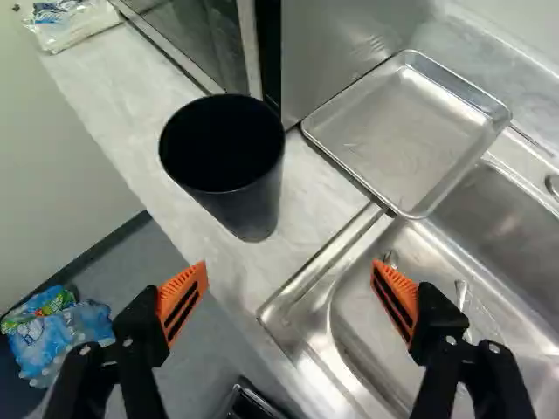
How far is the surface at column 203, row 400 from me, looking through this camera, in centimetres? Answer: 89.1 cm
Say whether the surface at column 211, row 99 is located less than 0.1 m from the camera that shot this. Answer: no
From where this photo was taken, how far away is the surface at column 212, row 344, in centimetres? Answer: 95.7 cm
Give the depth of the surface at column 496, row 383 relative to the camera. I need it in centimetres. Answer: 8.4 cm
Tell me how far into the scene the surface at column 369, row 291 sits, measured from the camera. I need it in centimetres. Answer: 46.9 cm
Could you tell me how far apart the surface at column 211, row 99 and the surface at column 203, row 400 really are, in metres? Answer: 1.180 m
